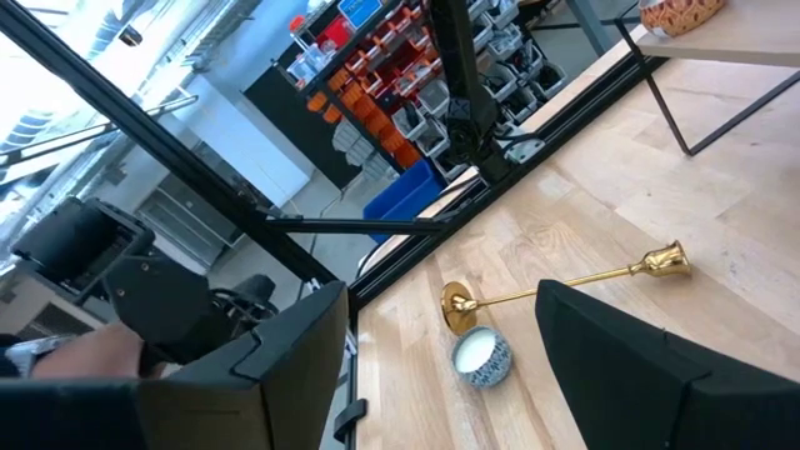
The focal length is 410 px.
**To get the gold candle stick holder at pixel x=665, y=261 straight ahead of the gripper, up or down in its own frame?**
Down.

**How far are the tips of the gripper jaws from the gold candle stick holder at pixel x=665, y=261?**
Roughly 0.326 meters.

